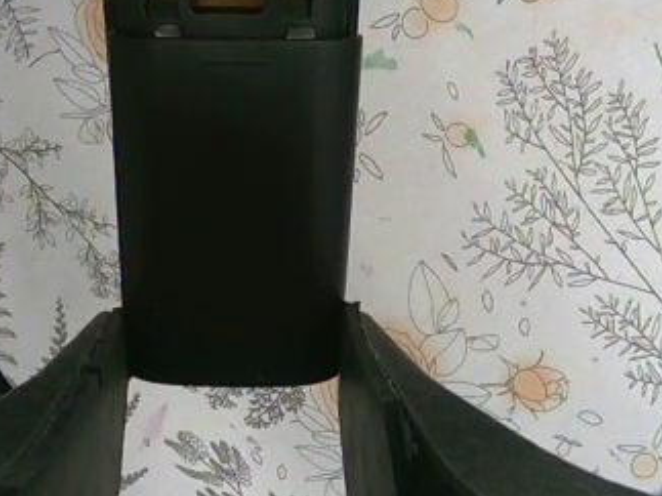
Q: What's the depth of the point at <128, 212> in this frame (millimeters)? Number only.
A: 129
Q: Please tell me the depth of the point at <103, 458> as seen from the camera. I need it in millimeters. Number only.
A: 99
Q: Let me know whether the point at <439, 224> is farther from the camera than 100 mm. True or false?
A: True
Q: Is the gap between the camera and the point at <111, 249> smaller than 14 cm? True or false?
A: False
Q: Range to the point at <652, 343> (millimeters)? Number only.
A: 285
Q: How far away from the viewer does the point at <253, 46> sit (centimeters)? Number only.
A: 12
